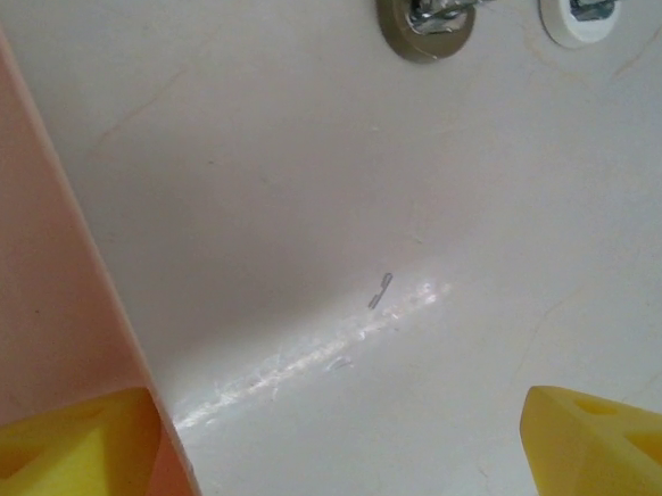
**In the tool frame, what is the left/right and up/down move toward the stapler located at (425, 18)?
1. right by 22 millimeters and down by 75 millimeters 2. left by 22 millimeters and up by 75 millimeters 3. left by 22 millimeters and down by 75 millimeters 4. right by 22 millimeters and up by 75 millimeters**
4.

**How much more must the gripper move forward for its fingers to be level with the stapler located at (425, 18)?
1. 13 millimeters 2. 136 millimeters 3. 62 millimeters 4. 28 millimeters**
3.

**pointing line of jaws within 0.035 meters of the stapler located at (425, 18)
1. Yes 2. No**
2.

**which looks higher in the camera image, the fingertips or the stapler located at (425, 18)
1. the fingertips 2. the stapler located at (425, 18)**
2.

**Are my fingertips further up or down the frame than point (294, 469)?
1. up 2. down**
1.

